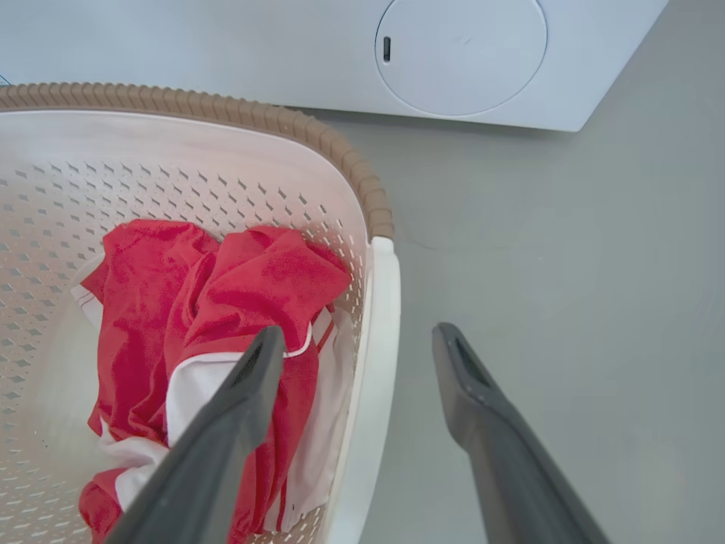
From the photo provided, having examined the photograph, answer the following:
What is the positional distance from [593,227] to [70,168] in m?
0.35

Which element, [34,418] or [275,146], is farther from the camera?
[34,418]

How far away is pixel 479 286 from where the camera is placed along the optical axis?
0.28m

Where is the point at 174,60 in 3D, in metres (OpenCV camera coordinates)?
(-0.135, -0.152, 0.259)

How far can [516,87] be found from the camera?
0.754 feet

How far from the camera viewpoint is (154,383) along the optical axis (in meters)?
0.22

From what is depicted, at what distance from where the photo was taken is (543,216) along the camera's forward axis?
0.28m

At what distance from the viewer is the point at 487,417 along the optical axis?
0.240ft

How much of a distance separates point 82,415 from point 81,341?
0.05 metres

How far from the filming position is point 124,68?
27.4cm

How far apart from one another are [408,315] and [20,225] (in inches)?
10.48

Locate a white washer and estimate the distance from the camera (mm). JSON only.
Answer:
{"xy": [245, 44], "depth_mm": 237}

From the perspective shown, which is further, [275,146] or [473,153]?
[473,153]

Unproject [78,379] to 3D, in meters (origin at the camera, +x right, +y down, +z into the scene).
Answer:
(-0.206, 0.078, 0.259)

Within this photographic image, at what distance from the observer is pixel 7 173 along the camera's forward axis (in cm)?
20.3

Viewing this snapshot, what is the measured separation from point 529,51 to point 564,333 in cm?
18.1

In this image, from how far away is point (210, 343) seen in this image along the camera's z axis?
168mm

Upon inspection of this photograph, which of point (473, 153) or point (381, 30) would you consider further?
point (473, 153)
